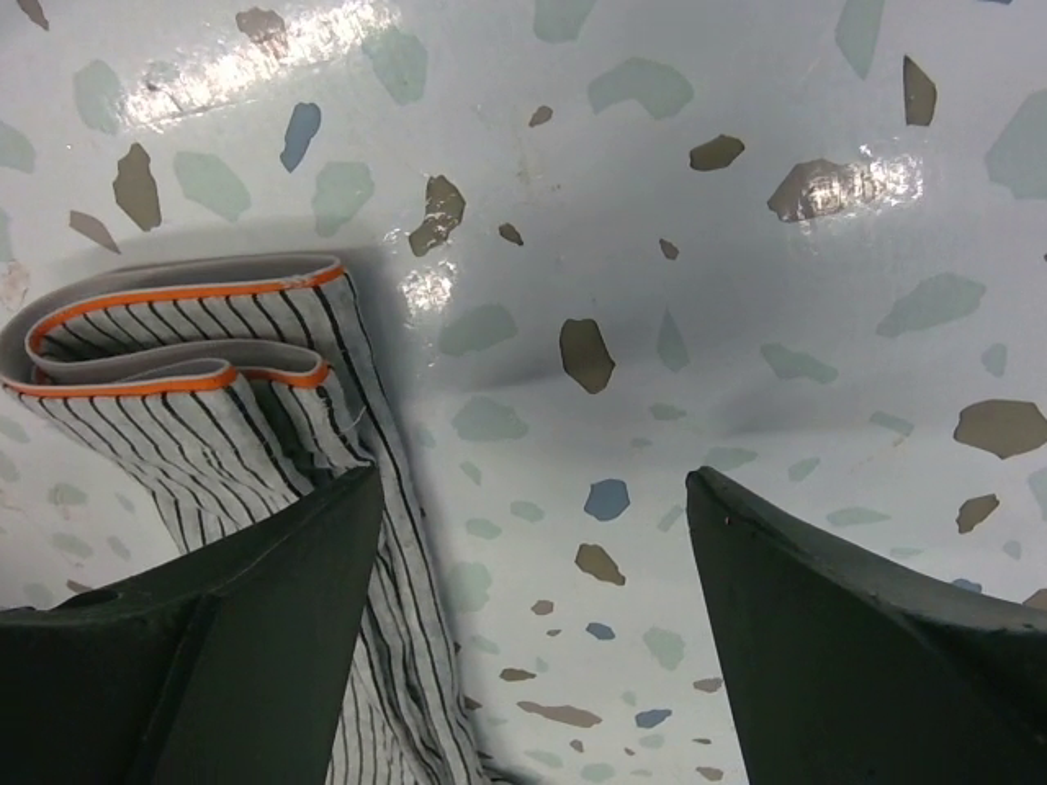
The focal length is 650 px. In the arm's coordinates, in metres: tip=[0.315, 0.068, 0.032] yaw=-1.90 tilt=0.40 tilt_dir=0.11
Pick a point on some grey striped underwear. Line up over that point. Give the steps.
Grey striped underwear: pixel (220, 376)
Spot straight below the gripper: (546, 427)
Offset right in the image ≈ -0.062 m
Offset up in the image ≈ 0.029 m
Image right, in the arm's axes = (cos(yaw), sin(yaw)) = (cos(-1.90), sin(-1.90)) = (-0.323, -0.946)
Image up, in the arm's axes = (-sin(yaw), cos(yaw)) = (0.946, -0.323)
Move = offset right × image right + offset up × image up = -0.062 × (-0.323, -0.946) + 0.029 × (0.946, -0.323) = (0.047, 0.049) m
Goal = tip + move = (0.315, 0.068) + (0.047, 0.049) = (0.362, 0.117) m
Length of the move = √(0.047² + 0.049²) = 0.068 m
Lined up to begin with (within 0.02 m)? 0.068 ≥ 0.02, so no
